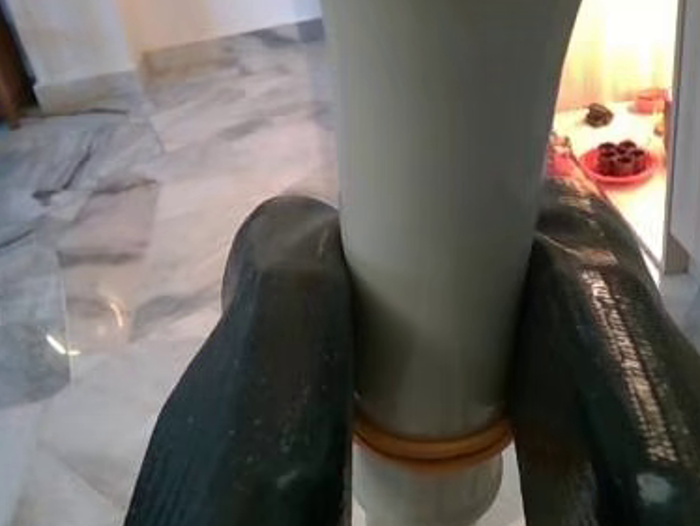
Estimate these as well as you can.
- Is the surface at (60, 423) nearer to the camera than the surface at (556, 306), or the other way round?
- The surface at (556, 306)
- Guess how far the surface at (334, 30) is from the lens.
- ~6.8 cm
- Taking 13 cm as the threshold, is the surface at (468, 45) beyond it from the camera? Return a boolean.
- False
